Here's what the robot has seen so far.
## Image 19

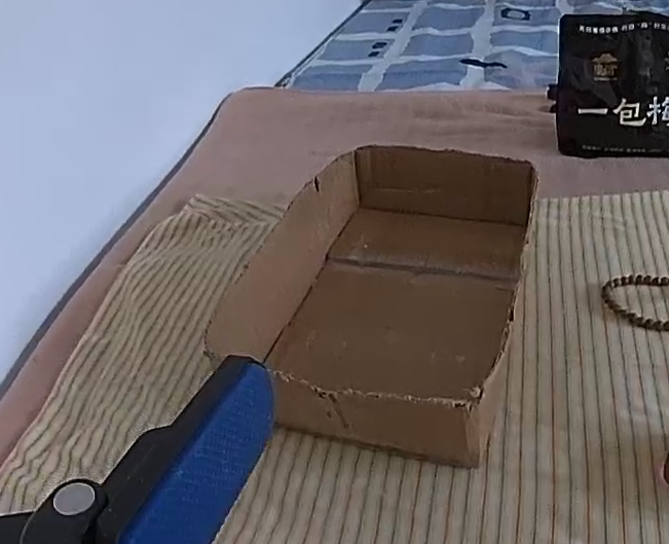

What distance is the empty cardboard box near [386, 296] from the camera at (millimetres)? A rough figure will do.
469 millimetres
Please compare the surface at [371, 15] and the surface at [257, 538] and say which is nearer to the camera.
the surface at [257, 538]
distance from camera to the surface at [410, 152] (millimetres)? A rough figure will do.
525 millimetres
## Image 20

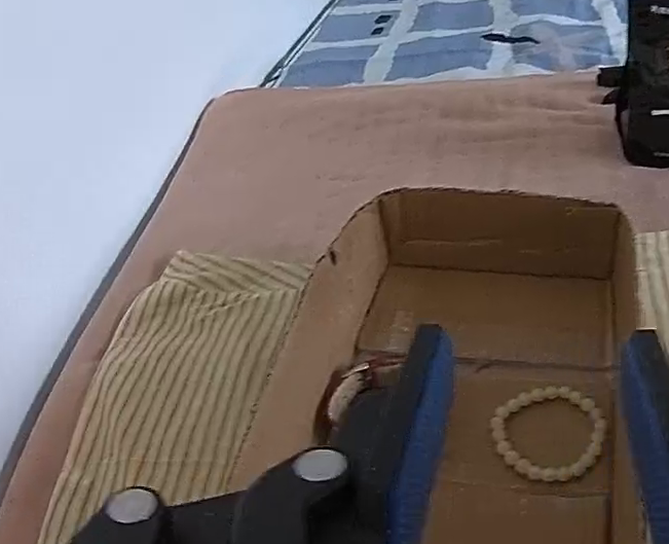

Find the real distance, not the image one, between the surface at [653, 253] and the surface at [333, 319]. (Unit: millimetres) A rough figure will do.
221 millimetres
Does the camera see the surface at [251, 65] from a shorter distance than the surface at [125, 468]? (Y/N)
N
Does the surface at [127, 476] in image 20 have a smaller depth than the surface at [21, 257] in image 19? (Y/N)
Y
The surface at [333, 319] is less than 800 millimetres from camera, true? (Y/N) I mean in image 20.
Y
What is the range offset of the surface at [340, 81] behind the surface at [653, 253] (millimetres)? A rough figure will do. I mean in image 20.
334 millimetres
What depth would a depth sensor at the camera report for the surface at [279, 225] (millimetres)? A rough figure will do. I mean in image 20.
515 millimetres
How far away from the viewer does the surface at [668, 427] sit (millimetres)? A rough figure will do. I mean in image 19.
331 millimetres
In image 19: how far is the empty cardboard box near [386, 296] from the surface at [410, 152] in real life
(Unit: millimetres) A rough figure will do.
133 millimetres
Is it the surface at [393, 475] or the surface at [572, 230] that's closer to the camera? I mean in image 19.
the surface at [393, 475]
